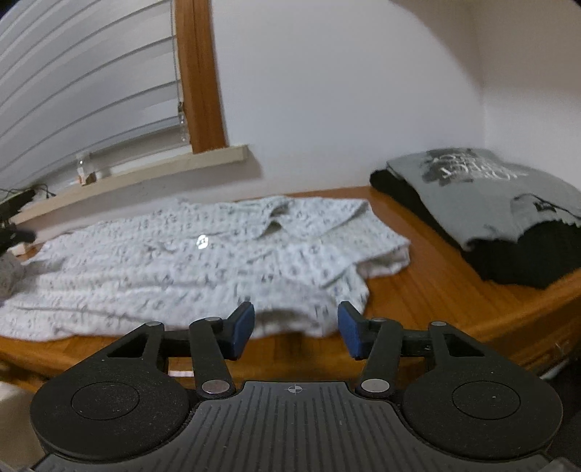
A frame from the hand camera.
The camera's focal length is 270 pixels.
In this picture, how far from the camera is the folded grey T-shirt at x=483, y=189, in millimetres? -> 299 millimetres
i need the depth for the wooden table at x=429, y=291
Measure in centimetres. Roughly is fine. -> 22 centimetres
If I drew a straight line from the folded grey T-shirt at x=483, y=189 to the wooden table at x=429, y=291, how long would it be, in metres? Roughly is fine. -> 0.19 metres
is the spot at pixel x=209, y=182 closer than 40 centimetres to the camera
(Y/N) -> N
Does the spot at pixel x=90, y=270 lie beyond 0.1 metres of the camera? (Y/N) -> Y
